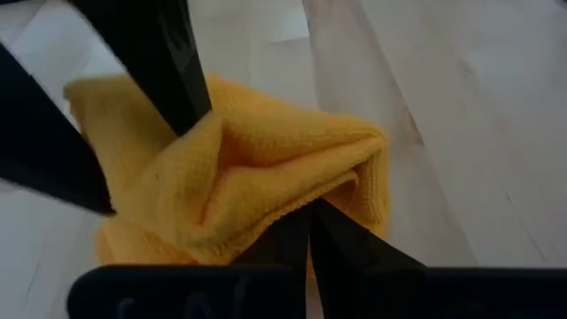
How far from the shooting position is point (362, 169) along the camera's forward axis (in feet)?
0.334

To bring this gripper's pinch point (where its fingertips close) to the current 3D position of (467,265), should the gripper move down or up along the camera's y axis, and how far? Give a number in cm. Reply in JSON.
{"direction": "down", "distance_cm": 2.2}

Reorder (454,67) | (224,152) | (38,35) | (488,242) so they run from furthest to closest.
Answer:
(38,35), (454,67), (488,242), (224,152)

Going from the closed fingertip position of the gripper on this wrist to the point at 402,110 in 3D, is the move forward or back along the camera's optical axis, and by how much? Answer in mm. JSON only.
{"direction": "forward", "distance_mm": 54}

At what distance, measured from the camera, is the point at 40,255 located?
141mm

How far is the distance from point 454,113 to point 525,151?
0.123 feet

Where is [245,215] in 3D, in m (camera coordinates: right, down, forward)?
(-0.011, 0.015, 0.079)

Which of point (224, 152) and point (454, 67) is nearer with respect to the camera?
point (224, 152)

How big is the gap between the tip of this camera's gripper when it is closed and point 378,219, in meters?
0.027

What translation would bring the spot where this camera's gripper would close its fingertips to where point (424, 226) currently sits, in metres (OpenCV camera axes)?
(0.051, 0.009, 0.016)

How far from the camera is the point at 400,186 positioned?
13.8cm

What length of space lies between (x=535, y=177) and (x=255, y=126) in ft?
0.440

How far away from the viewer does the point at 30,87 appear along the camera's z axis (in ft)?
0.311

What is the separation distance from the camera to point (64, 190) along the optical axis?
0.292 feet

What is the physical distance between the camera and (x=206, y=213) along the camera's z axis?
0.079 meters

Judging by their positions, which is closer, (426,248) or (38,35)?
(426,248)

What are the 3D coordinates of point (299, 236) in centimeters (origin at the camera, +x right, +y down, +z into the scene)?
(0.3, 1.9, 7.2)

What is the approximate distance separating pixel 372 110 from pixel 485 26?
0.113 m

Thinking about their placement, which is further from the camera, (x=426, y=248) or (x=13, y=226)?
(x=13, y=226)

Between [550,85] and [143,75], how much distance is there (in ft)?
0.679

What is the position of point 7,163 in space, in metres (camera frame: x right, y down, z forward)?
(-0.079, 0.000, 0.080)

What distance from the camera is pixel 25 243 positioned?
14.6 cm

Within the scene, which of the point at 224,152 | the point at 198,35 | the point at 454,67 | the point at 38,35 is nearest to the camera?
the point at 224,152

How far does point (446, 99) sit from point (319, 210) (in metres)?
0.122

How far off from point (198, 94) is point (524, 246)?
13.7 centimetres

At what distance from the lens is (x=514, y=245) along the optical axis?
0.116 meters

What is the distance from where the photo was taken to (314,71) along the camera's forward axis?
193 mm
